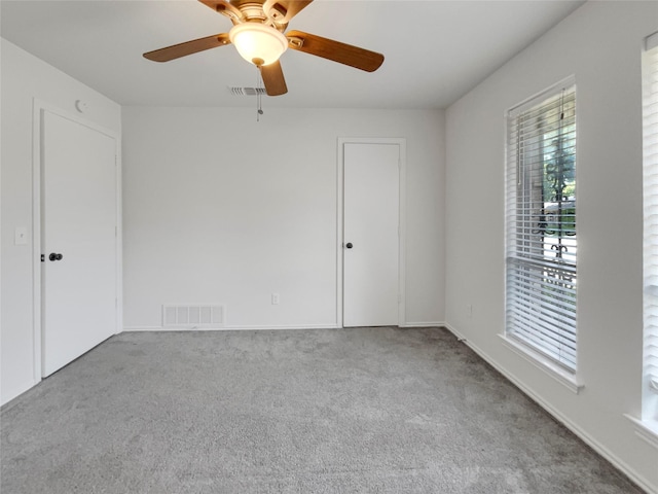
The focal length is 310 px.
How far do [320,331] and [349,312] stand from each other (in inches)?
15.6

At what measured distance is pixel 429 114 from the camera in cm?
347

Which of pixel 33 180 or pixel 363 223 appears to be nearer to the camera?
pixel 33 180

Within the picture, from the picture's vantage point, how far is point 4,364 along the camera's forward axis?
81.8 inches

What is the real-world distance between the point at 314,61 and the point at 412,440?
2663mm

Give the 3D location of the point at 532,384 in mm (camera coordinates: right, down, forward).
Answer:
(1415, 957, 2127)

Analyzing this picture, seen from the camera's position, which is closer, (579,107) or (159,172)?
(579,107)

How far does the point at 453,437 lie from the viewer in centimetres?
174

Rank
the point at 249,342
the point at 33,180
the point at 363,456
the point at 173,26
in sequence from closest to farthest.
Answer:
the point at 363,456 → the point at 173,26 → the point at 33,180 → the point at 249,342

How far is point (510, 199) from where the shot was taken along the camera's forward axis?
2432 mm

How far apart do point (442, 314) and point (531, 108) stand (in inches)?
89.3

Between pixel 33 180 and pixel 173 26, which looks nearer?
pixel 173 26

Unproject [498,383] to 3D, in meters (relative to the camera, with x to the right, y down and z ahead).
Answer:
(1.28, 1.03, 2.32)

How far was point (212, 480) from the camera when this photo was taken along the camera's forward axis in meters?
1.45

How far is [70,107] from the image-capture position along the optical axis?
2.66 m

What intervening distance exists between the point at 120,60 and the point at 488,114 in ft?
9.94

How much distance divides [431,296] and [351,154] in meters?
1.88

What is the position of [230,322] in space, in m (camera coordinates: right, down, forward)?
(-1.11, 0.85, 3.44)

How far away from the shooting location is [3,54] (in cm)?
209

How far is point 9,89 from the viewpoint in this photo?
213 cm

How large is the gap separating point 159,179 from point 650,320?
4.02 meters

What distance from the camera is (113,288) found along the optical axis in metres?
3.21

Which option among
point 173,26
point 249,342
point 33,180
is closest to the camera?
point 173,26
